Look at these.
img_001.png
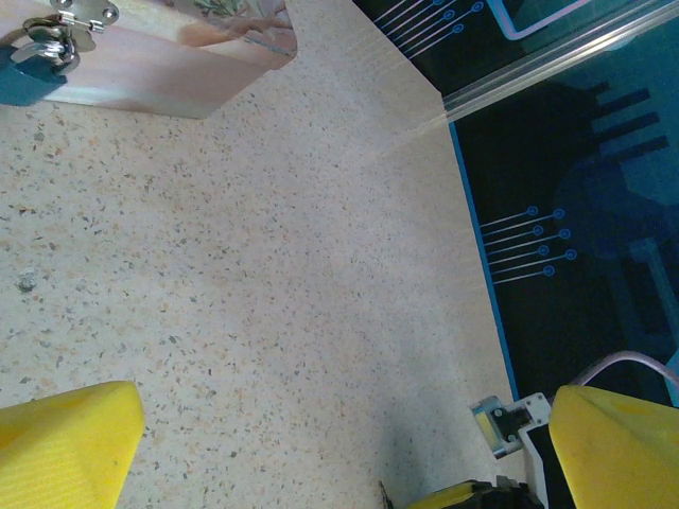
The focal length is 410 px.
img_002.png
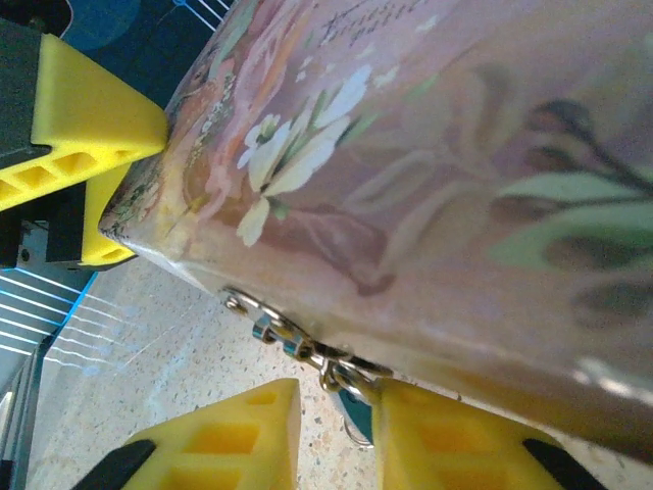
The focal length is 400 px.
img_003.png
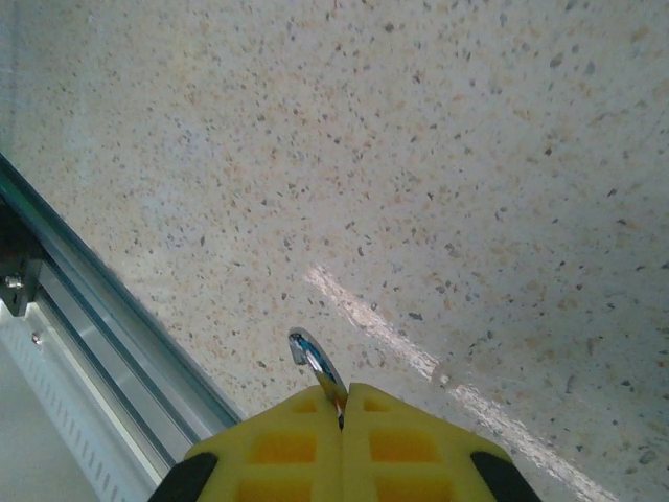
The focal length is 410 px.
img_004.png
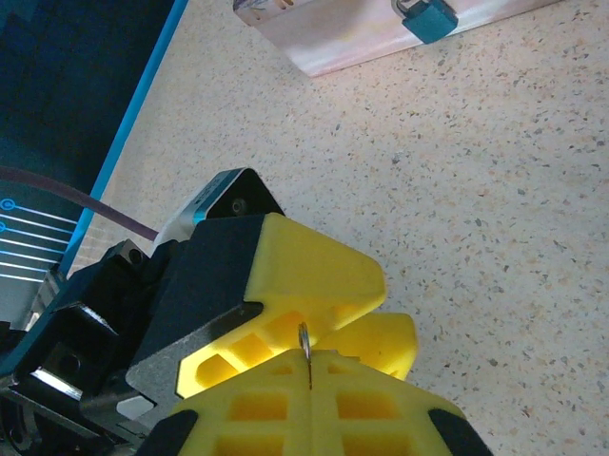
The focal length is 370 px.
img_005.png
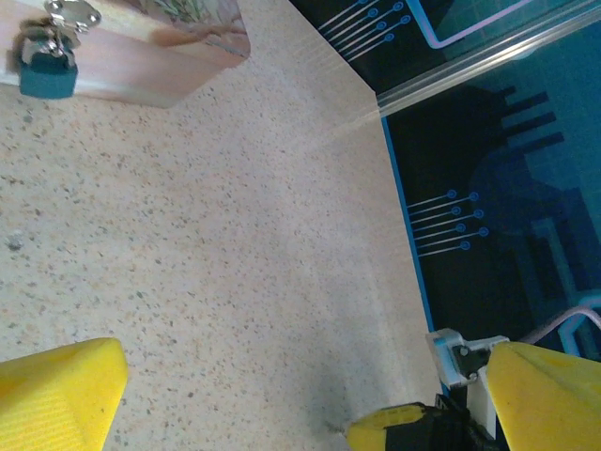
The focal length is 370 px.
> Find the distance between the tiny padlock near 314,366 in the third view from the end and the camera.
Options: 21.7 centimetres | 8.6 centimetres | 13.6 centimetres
8.6 centimetres
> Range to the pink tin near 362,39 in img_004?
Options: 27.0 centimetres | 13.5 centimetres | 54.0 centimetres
27.0 centimetres
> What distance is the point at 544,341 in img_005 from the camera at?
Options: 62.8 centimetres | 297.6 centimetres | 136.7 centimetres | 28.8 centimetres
62.8 centimetres
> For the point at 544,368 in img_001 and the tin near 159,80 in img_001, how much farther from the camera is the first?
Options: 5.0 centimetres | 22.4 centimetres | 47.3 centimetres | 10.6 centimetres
47.3 centimetres
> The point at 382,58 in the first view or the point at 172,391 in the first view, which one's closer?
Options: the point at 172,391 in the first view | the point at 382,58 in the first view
the point at 172,391 in the first view
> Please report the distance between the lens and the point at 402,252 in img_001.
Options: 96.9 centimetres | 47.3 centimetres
47.3 centimetres
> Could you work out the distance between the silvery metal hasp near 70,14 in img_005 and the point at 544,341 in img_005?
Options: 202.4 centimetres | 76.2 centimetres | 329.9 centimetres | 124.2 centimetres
76.2 centimetres
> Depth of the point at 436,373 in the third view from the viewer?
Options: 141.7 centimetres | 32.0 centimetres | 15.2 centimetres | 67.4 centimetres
15.2 centimetres
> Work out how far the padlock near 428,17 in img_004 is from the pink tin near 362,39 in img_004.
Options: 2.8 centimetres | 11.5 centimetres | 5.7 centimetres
5.7 centimetres
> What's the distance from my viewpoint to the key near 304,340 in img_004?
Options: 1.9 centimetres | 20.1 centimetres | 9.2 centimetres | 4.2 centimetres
9.2 centimetres
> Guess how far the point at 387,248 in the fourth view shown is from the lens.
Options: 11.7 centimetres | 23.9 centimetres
23.9 centimetres
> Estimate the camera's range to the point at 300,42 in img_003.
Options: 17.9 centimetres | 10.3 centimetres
17.9 centimetres
